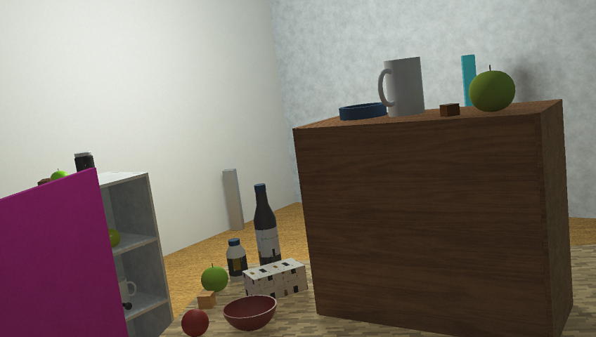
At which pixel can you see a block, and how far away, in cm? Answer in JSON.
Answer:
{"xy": [450, 109], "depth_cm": 100.6}

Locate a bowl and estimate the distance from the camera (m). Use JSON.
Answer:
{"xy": [250, 309], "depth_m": 1.250}

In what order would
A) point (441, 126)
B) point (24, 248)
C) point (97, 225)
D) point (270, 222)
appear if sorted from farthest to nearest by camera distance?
point (97, 225)
point (270, 222)
point (24, 248)
point (441, 126)

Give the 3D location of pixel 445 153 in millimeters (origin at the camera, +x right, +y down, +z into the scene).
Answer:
(254, -26, 989)

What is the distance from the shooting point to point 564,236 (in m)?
1.049

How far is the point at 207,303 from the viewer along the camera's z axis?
4.354 feet

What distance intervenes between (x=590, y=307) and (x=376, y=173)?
19.00 inches

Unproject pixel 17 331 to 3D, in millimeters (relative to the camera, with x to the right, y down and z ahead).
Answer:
(-637, 372, 1311)

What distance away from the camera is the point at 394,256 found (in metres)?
1.088

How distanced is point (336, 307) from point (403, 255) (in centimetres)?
20.5

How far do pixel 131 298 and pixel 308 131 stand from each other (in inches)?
66.21

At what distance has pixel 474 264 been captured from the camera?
3.292 feet

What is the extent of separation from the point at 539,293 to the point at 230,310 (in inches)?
24.30

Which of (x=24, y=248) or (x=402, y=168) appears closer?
(x=402, y=168)

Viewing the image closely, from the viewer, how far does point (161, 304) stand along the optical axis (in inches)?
95.12

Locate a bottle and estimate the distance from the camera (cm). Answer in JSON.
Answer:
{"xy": [266, 228], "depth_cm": 150.8}

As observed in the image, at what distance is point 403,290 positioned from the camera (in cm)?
109.3

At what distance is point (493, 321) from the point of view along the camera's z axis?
100.6 cm

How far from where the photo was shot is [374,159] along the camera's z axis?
106.8 cm

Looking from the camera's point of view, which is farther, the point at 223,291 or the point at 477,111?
the point at 223,291
